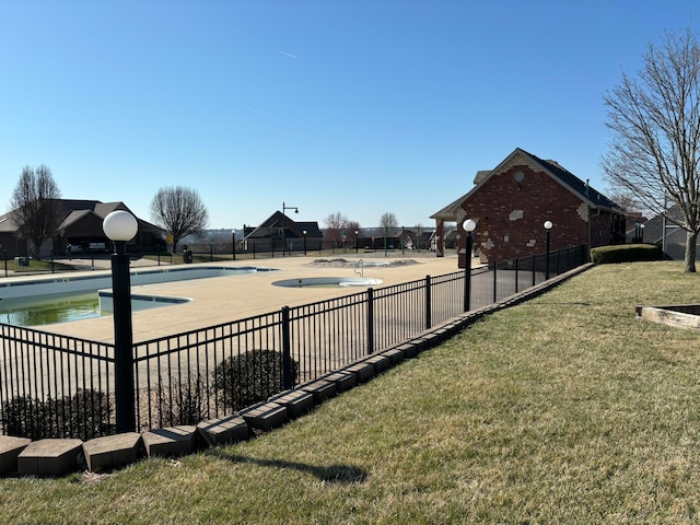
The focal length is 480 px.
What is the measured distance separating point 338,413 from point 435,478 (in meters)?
1.60

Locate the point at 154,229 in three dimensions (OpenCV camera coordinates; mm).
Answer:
(-20833, -3560, 50719)

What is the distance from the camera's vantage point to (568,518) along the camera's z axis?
9.62 feet

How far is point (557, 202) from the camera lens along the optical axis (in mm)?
24578

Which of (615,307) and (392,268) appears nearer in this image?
(615,307)

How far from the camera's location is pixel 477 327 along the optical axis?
8875 millimetres

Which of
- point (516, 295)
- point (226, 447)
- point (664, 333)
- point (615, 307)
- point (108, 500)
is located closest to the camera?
point (108, 500)

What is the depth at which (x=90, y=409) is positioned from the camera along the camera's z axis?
5242 mm

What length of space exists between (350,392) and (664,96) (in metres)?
19.3

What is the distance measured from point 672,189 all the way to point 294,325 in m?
16.2

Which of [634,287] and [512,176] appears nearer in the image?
[634,287]

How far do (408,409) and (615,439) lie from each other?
184 centimetres

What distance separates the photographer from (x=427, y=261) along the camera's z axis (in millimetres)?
34938

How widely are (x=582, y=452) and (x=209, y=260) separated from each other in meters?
40.4

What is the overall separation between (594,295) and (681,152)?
9.80 meters

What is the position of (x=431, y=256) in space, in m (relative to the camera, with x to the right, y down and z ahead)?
(7.31, -0.54, 42.62)

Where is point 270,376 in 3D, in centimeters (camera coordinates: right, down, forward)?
(-101, 145, 604)

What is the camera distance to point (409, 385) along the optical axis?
5.65 meters

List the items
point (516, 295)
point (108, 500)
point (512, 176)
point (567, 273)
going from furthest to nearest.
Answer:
point (512, 176) > point (567, 273) > point (516, 295) > point (108, 500)

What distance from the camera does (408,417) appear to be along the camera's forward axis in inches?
182

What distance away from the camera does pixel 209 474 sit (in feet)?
12.0

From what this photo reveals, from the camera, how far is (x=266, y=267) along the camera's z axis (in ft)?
105

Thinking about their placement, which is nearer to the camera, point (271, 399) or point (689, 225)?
point (271, 399)
